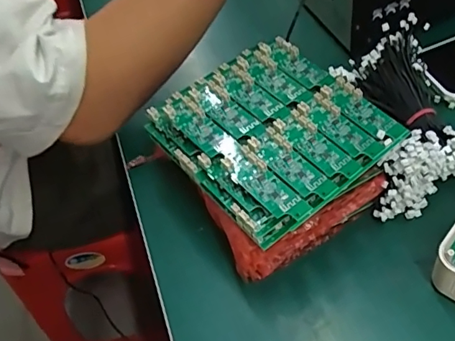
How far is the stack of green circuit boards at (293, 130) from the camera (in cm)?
36.2
